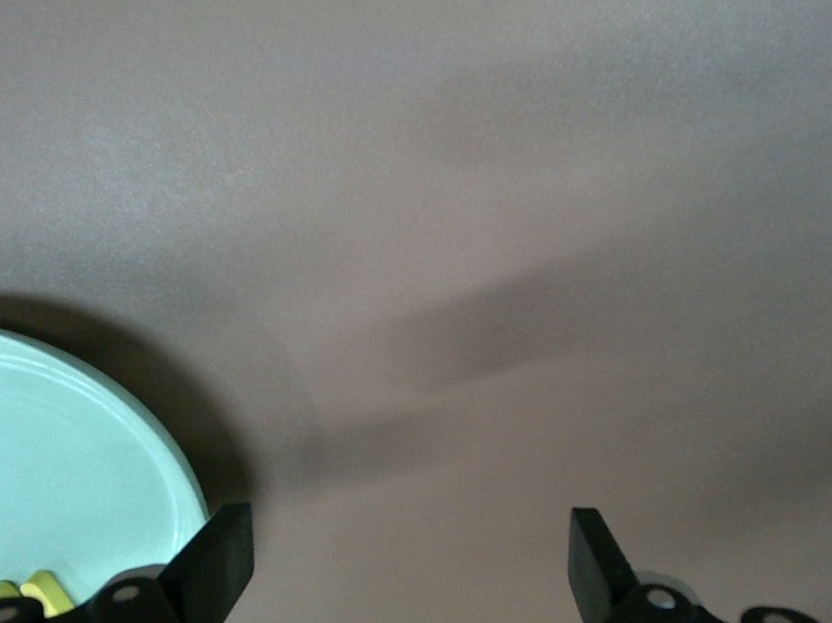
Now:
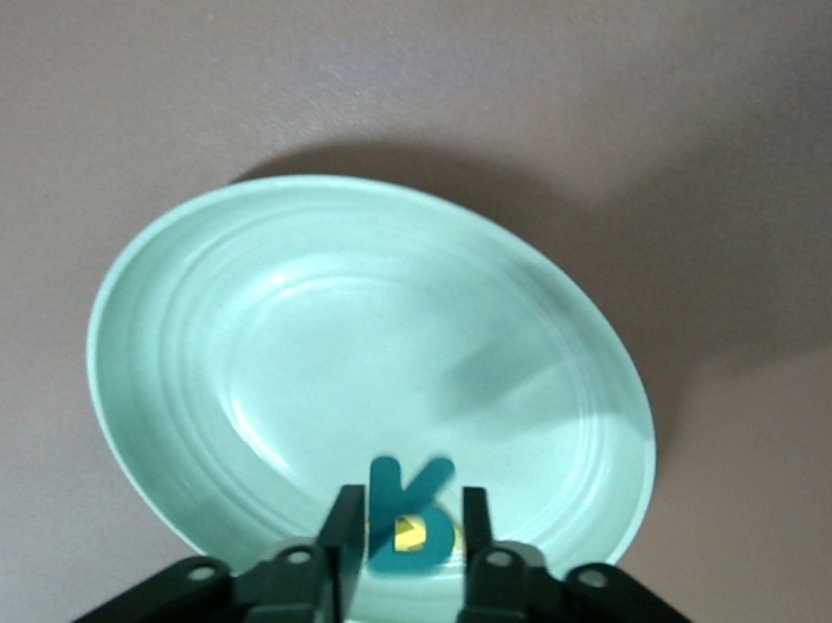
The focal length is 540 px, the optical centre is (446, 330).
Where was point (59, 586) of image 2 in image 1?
out of view
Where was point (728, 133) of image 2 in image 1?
[293, 363]
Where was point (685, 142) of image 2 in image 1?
[268, 361]
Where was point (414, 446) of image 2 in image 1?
[46, 531]
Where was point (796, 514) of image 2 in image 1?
[337, 618]
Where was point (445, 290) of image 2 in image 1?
[92, 417]
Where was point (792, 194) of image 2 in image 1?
[329, 407]
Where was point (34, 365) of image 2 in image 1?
out of view
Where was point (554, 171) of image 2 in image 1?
[184, 357]
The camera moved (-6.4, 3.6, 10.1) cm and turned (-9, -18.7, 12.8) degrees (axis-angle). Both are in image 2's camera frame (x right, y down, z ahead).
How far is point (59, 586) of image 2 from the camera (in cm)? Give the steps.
In image 1: out of view, so can't triangulate
Depth by eye ~ 31.5 cm
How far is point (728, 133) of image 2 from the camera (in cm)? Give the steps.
In image 1: (293, 363)
Lens distortion: small
With the camera's turn undone = (293, 363) rotated by (9, 18.7, -12.8) degrees = (473, 291)
Parallax in x = 473 - 728 = -255 px
Pixels from centre = 473 - 446 = 27 px
Depth = (focal length * move right - pixels from centre * move ahead) / parallax = (540 * (-6.4) - 27 * 10.1) / (-255) = (-3456 - 272.7) / (-255) = -3728.7 / (-255) = 14.6 cm
